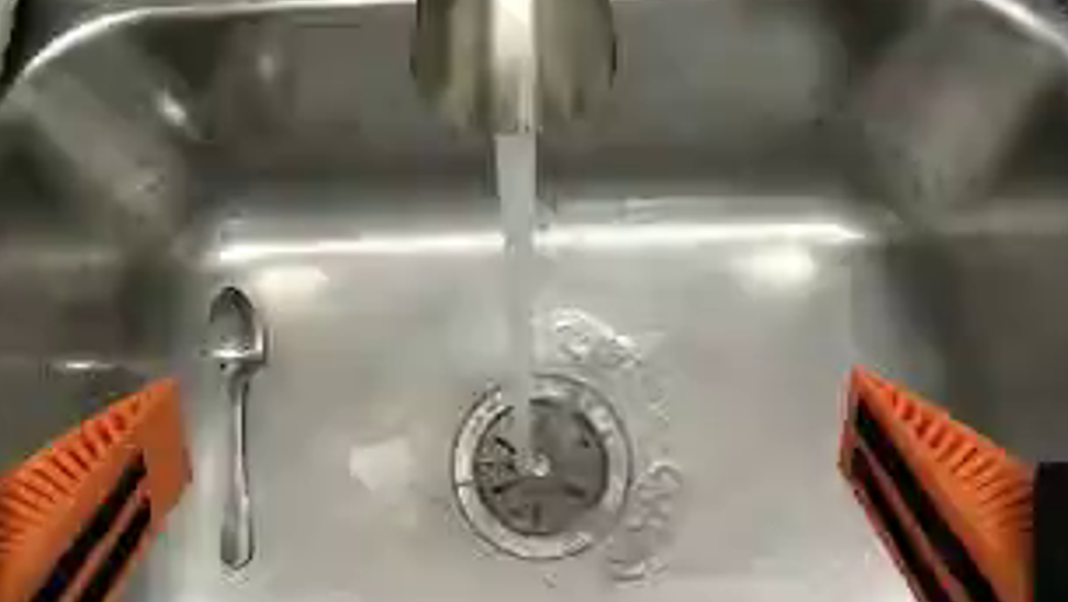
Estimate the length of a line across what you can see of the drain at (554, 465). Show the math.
True span ≈ 11.6 cm
Edges: (456, 493), (628, 444)
Span in pixels = √((628 − 456)² + (493 − 444)²) = 179 px
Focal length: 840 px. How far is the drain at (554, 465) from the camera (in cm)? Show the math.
Distance = focal length × true span ÷ span in pixels = 840 × 11.6 ÷ 179 = 54.4 cm
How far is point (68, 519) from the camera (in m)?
0.137
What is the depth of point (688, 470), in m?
0.539
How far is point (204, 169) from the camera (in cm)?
53.2
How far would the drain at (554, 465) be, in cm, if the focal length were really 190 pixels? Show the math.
Distance = focal length × true span ÷ span in pixels = 190 × 11.6 ÷ 179 = 12.3 cm
